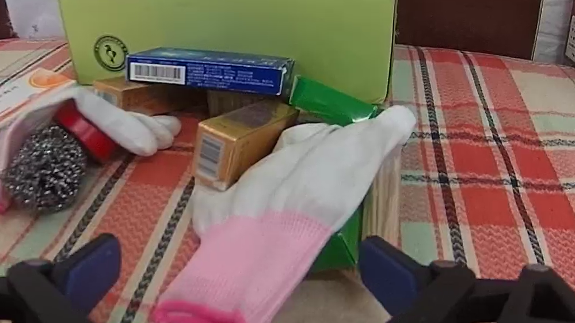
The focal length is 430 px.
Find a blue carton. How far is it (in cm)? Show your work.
Location: (208, 70)
Endpoints: (125, 61), (288, 78)
Size in pixels = sqrt((288 - 125)^2 + (78 - 61)^2) = 164 px
Physical size ≈ 11.3 cm
Depth = focal length * physical size / size in pixels = 430 * 11.3 / 164 = 29.6 cm
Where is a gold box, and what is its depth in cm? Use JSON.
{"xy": [236, 142], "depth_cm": 21.1}
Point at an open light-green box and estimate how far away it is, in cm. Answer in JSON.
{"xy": [231, 33], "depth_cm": 31.5}
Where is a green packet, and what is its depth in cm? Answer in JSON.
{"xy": [331, 102], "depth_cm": 25.2}
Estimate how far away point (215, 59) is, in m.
0.28
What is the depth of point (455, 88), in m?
0.33
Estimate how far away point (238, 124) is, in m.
0.23
